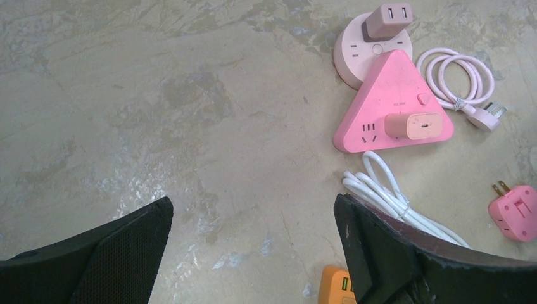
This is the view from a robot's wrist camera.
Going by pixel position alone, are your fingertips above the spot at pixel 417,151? No.
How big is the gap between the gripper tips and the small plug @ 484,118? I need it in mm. Around 356 mm to the small plug @ 484,118.
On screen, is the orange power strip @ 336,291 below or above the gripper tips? The orange power strip @ 336,291 appears below the gripper tips in the picture.
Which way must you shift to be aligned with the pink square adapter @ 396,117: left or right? I'm going with right.
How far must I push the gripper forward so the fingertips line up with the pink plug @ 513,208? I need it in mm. Estimated 95 mm.
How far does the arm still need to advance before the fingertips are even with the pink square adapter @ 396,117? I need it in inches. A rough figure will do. Around 6 in forward.
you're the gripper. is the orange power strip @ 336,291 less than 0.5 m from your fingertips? Yes.
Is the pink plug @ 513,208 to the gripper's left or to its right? I'd say right.
